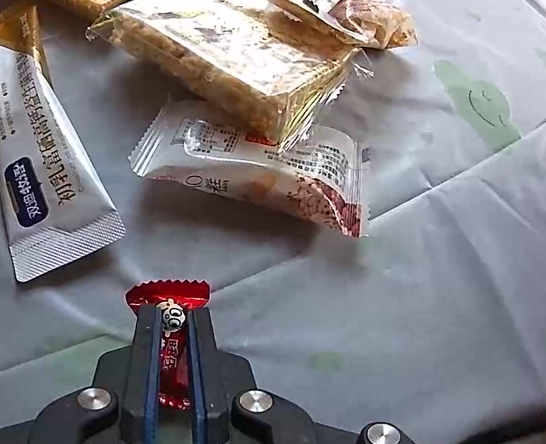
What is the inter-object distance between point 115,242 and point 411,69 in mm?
179

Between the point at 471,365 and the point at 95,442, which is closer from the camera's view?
the point at 95,442

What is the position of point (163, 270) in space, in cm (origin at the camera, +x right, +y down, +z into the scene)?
(-3.8, 1.7, 14.3)

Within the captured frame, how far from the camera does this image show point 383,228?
16.3 centimetres

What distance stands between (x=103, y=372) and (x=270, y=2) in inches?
7.50

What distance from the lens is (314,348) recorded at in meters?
0.139

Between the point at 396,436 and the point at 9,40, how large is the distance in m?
0.239

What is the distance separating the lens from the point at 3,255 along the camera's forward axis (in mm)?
135

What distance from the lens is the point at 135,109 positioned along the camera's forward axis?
17.4cm

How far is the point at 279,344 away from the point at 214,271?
35 millimetres

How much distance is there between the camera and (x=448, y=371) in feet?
0.463

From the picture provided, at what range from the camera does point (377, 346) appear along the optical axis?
0.466 ft

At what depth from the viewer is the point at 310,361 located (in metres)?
0.137

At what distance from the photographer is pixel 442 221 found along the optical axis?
0.169 meters

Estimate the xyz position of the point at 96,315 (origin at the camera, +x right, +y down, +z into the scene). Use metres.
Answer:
(-0.060, 0.033, 0.131)

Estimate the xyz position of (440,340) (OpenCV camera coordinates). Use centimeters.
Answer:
(6.6, 4.4, 14.6)

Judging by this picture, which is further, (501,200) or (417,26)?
(417,26)

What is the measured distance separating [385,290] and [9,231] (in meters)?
0.144

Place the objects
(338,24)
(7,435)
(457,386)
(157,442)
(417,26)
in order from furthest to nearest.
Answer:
1. (417,26)
2. (338,24)
3. (457,386)
4. (157,442)
5. (7,435)

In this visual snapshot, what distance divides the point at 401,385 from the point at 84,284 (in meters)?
0.120

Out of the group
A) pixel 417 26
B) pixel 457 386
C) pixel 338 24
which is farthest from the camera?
pixel 417 26

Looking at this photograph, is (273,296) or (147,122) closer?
(273,296)

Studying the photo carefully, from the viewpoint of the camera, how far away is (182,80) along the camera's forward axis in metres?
0.166
